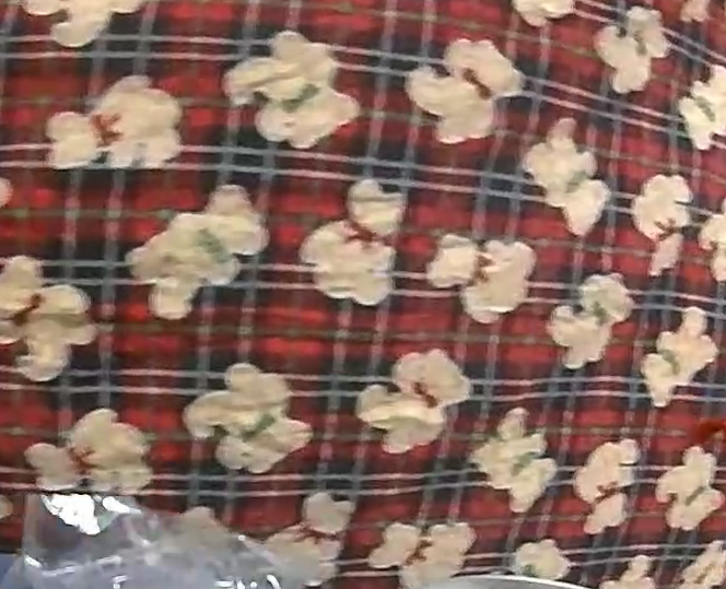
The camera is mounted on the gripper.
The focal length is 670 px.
Q1. Looking at this photo, is the surface at <223, 562> or the surface at <109, 125> farther from where the picture was taken? Answer in a sentence.
A1. Comparing how far the surface at <223, 562> and the surface at <109, 125> are from the camera, the farther is the surface at <109, 125>.

Q2. How far does the surface at <191, 178> lie from the point of view of this shot? Answer in a sentence.
A2. The surface at <191, 178> has a depth from the camera of 386 mm.

Q3. Out of the surface at <601, 533> and the surface at <249, 415>, which one is the farther away? Answer in a sentence.
A3. Of the surface at <601, 533> and the surface at <249, 415>, the one with the larger depth is the surface at <601, 533>.

